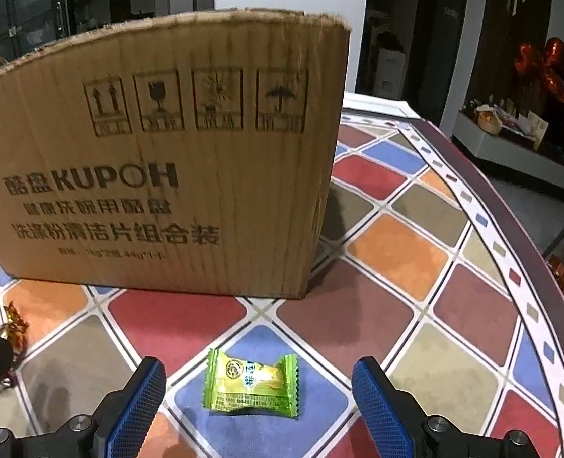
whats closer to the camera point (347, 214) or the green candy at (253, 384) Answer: green candy at (253, 384)
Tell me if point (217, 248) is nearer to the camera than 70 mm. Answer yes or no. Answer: No
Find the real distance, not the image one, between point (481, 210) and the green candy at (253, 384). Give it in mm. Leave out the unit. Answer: 288
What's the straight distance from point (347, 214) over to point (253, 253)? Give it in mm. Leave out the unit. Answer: 122
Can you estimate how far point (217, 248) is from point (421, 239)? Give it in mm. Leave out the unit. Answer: 170
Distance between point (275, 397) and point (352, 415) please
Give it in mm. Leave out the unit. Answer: 42
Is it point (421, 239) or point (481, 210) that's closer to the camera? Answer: point (421, 239)
